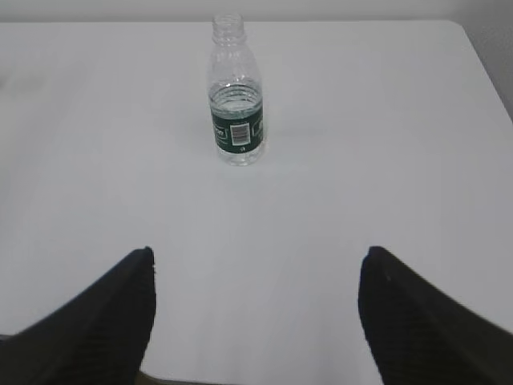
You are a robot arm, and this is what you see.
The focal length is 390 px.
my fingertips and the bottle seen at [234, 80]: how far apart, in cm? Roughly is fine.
31 centimetres away.
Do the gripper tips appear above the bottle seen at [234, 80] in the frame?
No.
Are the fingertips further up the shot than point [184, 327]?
Yes.
